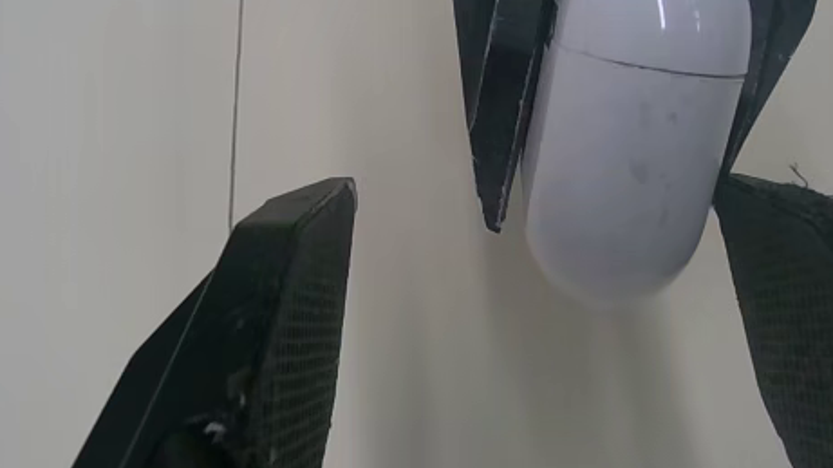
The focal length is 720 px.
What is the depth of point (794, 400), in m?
0.080
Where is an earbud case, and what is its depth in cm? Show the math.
Pixel: (636, 114)
Endpoints: (535, 93), (730, 133)
Size in the image = sqrt((730 - 535)^2 + (133 - 93)^2) = 199 px
True size ≈ 2.5 cm
Depth = focal length * true size / size in the image = 720 * 2.5 / 199 = 9.0 cm
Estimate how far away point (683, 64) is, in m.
0.082
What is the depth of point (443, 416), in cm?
21.3
